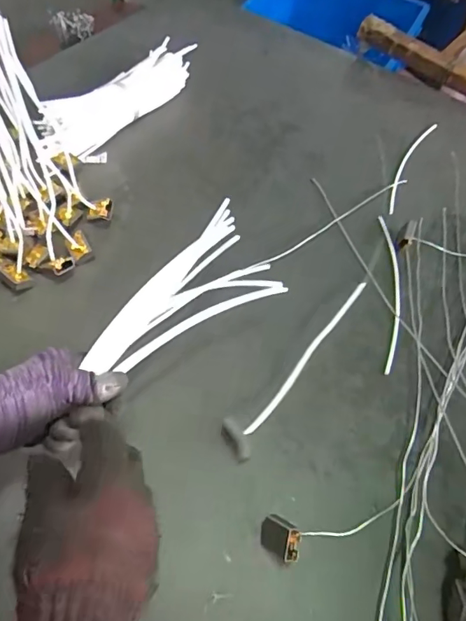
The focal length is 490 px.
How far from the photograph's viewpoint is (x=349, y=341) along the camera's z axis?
0.542 m

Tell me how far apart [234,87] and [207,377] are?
53.4cm

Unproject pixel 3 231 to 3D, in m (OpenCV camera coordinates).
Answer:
(-0.278, -0.095, 0.589)

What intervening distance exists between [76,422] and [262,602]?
0.708ft

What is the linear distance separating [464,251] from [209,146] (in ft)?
1.260

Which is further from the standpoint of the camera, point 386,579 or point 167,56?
point 167,56

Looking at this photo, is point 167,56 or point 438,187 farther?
point 167,56

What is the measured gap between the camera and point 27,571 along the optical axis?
251 millimetres

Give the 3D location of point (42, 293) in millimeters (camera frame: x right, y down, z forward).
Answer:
(-222, -20, 566)

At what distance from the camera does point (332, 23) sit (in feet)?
4.639

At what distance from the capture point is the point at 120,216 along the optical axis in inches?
25.40

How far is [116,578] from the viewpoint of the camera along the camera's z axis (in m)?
0.261

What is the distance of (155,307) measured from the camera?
0.454 m

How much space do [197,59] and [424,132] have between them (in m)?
0.385

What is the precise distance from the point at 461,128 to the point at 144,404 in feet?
2.229

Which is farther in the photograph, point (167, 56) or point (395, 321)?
point (167, 56)

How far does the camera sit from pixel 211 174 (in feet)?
2.231

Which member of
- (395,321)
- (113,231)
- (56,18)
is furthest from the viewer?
(56,18)

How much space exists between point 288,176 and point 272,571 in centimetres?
49.5

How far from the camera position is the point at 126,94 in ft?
2.465

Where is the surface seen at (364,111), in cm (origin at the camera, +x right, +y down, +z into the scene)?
(20.7, -31.3, 76.5)

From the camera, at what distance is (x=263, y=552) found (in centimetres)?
42.7

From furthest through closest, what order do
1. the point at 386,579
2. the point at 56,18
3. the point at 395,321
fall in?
1. the point at 56,18
2. the point at 395,321
3. the point at 386,579
